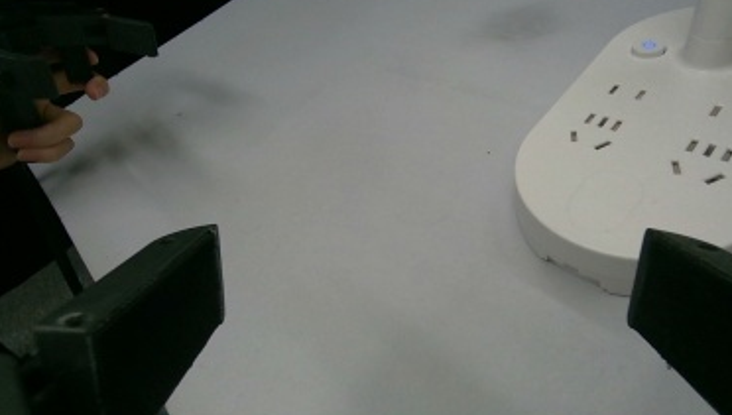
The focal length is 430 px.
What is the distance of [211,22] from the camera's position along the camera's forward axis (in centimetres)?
54.8

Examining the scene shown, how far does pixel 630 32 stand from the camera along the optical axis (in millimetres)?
232

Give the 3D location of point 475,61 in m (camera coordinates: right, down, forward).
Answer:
(0.080, -0.107, 0.311)

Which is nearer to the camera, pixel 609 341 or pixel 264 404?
pixel 609 341

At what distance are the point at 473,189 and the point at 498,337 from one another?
0.085m

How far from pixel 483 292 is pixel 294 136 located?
192mm

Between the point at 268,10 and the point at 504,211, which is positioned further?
the point at 268,10

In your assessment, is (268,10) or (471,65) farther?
(268,10)

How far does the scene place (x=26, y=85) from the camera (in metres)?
0.252

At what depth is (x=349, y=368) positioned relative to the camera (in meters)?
0.194

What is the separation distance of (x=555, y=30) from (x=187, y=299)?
31.8cm

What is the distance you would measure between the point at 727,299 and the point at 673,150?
0.445ft

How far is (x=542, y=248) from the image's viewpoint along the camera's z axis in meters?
0.188

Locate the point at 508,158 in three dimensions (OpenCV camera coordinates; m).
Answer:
(0.081, -0.028, 0.241)

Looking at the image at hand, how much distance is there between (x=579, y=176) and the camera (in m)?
0.183

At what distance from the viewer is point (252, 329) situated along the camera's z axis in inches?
8.88

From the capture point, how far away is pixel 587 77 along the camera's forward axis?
0.220 m

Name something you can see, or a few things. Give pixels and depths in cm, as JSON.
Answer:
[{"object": "small lit button", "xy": [644, 46], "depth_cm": 21.9}]
